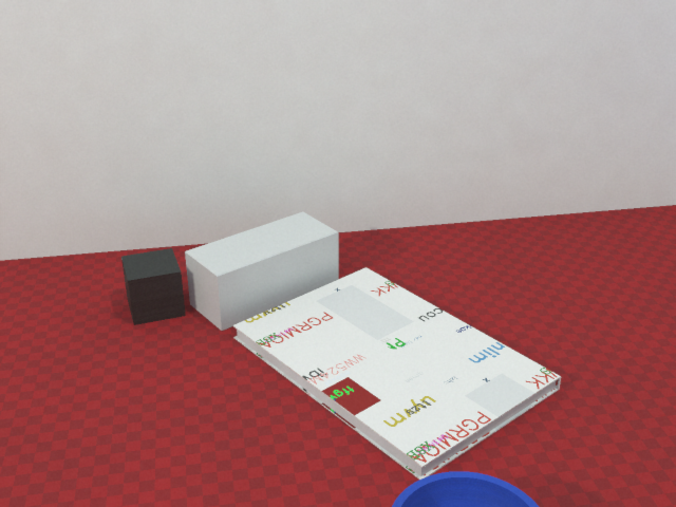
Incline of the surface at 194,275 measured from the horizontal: 90 deg
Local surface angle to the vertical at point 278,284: 0 deg
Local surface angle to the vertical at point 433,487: 7 deg
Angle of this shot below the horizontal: 29 deg
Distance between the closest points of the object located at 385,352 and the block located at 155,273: 51 millimeters
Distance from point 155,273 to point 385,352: 185 millimeters
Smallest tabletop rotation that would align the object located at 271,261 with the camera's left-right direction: 38 deg
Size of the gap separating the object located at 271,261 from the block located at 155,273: 6 millimeters
